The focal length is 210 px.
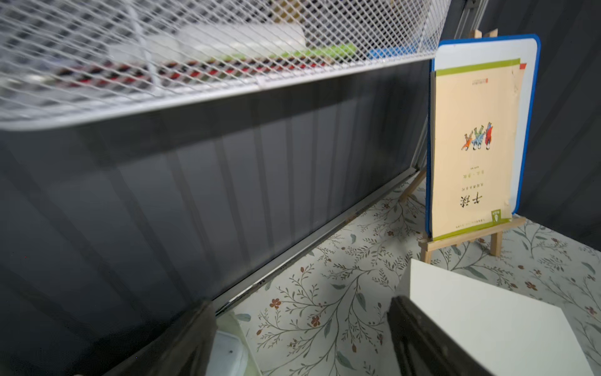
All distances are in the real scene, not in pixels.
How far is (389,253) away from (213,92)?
448 mm

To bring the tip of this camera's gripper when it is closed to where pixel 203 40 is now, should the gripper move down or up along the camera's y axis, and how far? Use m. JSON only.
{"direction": "up", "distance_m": 0.137}

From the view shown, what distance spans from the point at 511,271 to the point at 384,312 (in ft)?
0.926

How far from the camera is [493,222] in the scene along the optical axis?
1.269ft

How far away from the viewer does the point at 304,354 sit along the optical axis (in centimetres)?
31.8

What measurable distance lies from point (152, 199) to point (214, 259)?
15.1 cm

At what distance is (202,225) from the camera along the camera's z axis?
316 mm

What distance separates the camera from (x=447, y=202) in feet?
1.173

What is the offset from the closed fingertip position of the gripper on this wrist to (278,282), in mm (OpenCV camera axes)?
(-41, 120, 308)

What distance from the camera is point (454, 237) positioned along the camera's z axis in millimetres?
370

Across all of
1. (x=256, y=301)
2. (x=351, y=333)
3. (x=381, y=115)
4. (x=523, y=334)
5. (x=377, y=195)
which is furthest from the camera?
(x=377, y=195)

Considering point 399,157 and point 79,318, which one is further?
point 399,157

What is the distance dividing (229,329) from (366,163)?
0.438 m

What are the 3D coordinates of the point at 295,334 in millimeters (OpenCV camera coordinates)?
(-9, 220, 338)

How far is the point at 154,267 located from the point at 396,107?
56.2 centimetres

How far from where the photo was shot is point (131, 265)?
275 mm

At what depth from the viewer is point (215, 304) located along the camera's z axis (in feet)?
1.269

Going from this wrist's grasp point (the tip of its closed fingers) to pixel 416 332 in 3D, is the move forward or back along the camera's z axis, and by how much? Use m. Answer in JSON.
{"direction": "back", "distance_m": 0.021}

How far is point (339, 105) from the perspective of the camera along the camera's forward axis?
1.262ft

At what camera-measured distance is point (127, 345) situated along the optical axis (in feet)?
1.068

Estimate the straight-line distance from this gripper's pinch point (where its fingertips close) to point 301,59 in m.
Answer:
0.150

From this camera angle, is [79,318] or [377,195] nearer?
[79,318]

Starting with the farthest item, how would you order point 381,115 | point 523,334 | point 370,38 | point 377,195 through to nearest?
1. point 377,195
2. point 381,115
3. point 523,334
4. point 370,38

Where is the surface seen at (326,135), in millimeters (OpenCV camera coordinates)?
(50, -92, 399)

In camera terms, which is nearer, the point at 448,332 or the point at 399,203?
the point at 448,332

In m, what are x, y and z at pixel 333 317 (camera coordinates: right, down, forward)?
(0.056, 0.205, 0.358)

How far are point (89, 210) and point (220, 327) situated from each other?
190mm
